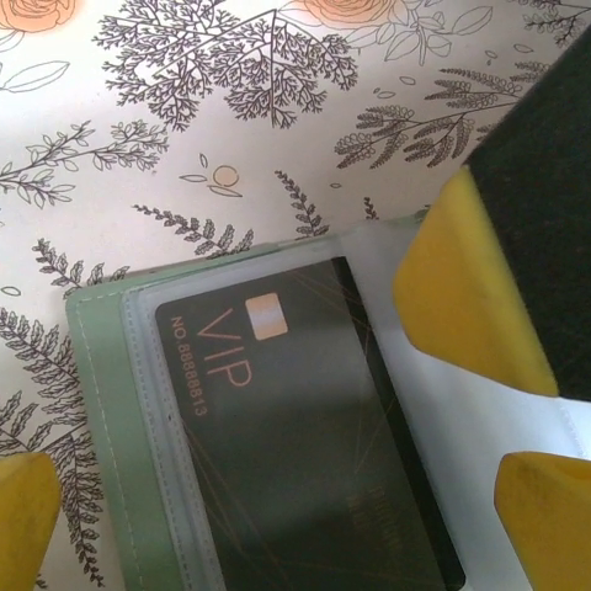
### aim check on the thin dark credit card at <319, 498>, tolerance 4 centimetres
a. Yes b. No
a

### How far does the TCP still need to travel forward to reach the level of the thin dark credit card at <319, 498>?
11 millimetres

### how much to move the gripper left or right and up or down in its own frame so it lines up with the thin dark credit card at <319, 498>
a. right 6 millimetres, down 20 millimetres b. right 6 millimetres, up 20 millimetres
a

